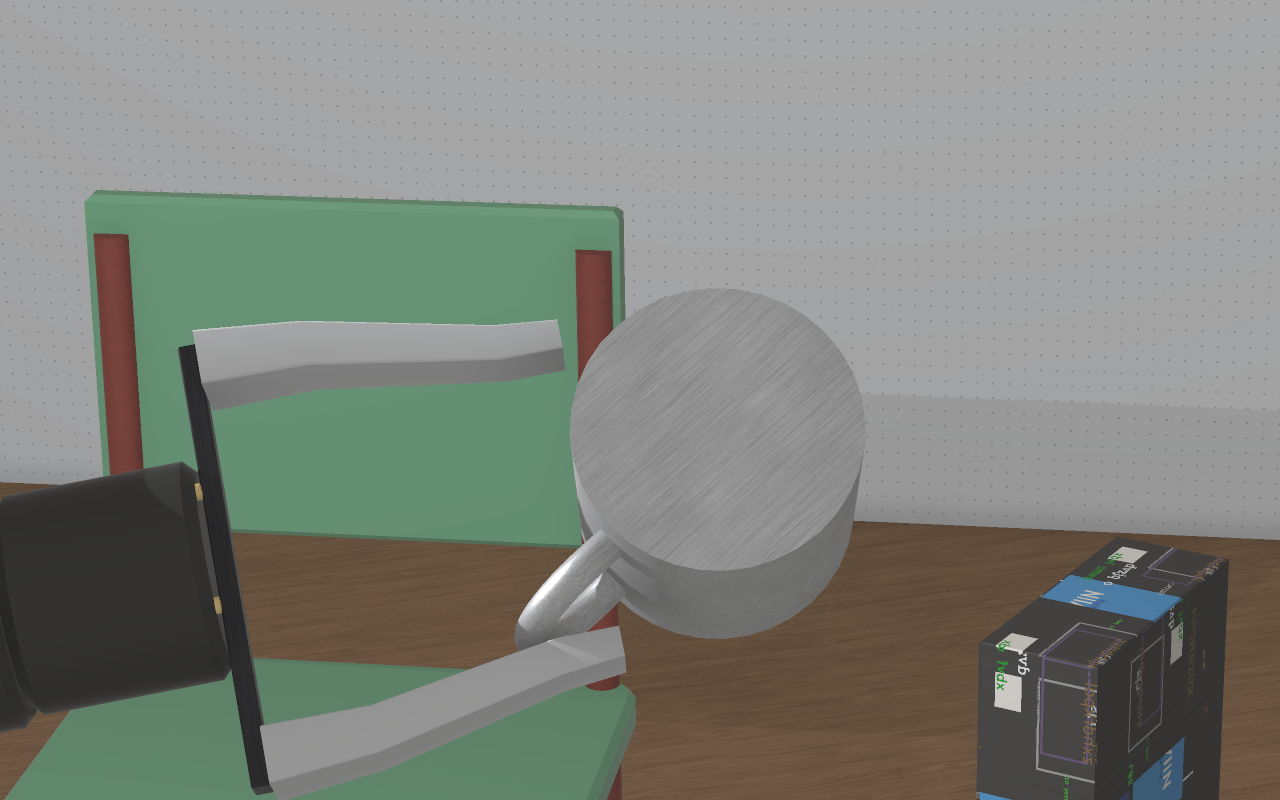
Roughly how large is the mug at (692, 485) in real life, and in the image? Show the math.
Real size ≈ 8.4 cm
Edges: (572, 455), (851, 525)
Apparent size = √((851 − 572)² + (525 − 455)²) = 288 px
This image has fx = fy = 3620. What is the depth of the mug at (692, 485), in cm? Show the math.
Depth = focal length × real size / apparent size = 3620 × 8.4 / 288 = 105.6 cm
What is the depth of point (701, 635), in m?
1.080
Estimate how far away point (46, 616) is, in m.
1.017
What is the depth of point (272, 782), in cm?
101.8
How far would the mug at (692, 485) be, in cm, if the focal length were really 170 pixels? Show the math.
Depth = focal length × real size / apparent size = 170 × 8.4 / 288 = 5.0 cm
